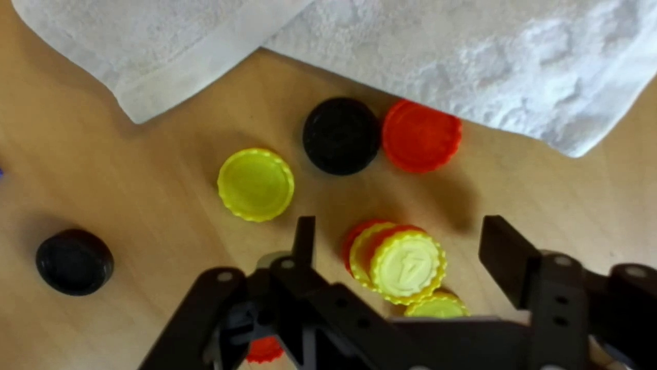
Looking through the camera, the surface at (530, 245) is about 130 mm away.
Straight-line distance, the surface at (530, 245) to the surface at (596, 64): 62 mm.
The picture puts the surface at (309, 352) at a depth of 101 mm.
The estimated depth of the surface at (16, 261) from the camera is 180 mm.
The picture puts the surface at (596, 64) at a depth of 120 mm.
